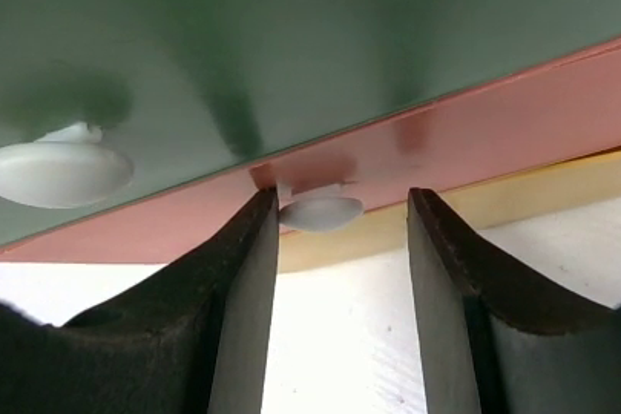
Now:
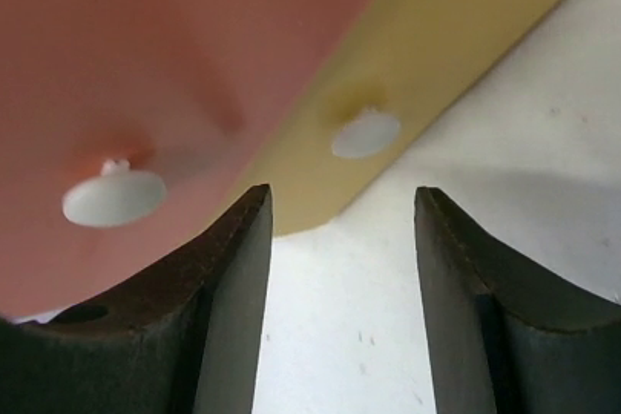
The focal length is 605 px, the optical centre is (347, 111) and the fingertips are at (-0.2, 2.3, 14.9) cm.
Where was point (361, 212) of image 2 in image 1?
[329, 271]
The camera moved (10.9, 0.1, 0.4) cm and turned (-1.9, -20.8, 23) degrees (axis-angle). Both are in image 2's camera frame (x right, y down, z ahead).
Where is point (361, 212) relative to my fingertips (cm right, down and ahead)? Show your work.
Same point in image 1: (329, 271)
Lens distortion: small
Corrected for the turn = (329, 271) rotated by (1.9, 20.8, -23) degrees = (616, 209)
Disparity in x = 616 - 361 = 255 px
Pixels from centre = 616 - 347 = 269 px
Depth = (focal length * move right - pixels from centre * move ahead) / disparity = (605 * 10.9 - 269 * 0.4) / 255 = (6594.5 - 107.6) / 255 = 6486.9 / 255 = 25.4 cm
Right of the camera = (x - centre x) * depth / focal length = (361 - 347) * 25.4 / 605 = 0.6 cm
Down from the camera = (y - centre y) * depth / focal length = (212 - 111) * 25.4 / 605 = 4.2 cm
From the fingertips = (right, down, depth) - fingertips = (0.6, 4.2, 25.4) - (-0.2, 2.3, 14.9) = (0.8, 1.9, 10.5) cm
If I closed now, would that point be between the fingertips? no
